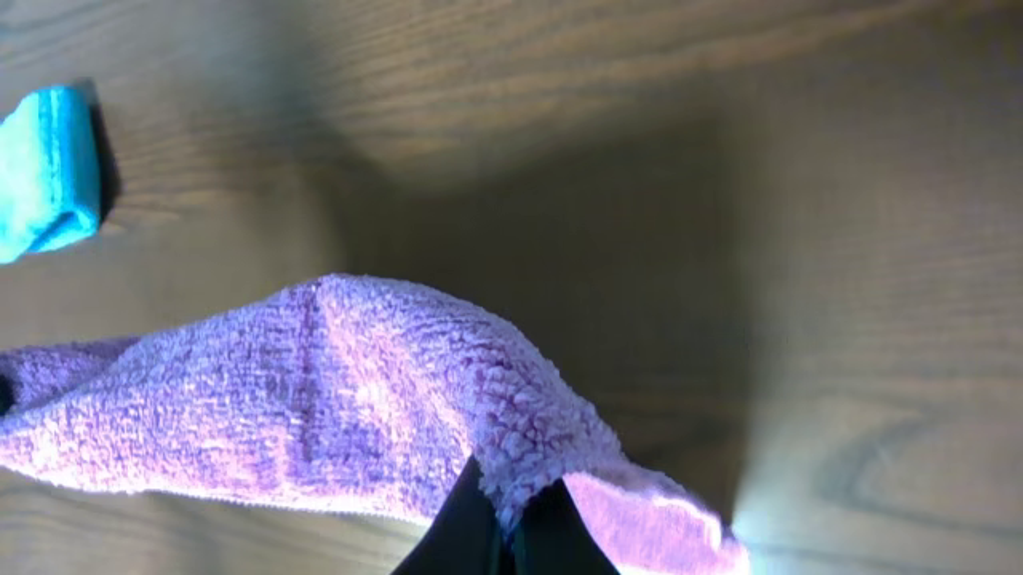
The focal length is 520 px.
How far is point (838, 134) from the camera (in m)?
0.247
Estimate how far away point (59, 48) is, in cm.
49.7
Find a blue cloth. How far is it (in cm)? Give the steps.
Position in the image: (48, 142)
Edge pixels: (50, 88), (50, 249)
Apparent size = 249 - 88 = 161 px
Actual size ~ 14.5 cm
Depth = focal length * actual size / apparent size = 520 * 14.5 / 161 = 46.8 cm
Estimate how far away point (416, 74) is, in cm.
33.9
